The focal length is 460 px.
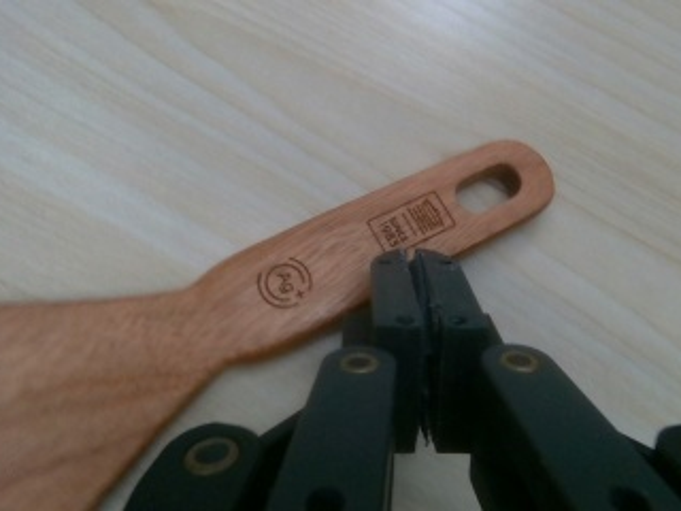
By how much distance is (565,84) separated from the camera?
0.151 metres

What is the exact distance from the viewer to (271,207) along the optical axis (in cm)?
12.6

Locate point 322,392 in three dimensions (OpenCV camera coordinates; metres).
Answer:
(-0.002, 0.019, 0.064)

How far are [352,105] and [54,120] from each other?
81mm

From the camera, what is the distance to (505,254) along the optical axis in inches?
5.10

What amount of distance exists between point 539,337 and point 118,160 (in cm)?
12.3

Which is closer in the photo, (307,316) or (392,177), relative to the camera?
(307,316)

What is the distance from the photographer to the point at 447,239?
106 mm

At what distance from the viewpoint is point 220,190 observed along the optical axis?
126mm

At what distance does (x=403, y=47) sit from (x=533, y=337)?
0.098 meters

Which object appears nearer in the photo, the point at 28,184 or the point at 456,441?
the point at 456,441

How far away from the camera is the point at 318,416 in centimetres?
6.0

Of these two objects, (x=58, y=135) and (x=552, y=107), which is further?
(x=552, y=107)

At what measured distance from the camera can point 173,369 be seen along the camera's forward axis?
0.298 feet

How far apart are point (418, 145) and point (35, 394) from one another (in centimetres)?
11.0

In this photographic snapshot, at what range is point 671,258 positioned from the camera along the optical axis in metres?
0.136

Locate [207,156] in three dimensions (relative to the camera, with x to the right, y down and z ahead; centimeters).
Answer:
(-3.6, -2.7, 12.8)

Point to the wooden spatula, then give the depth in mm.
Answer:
[237, 320], 95 mm
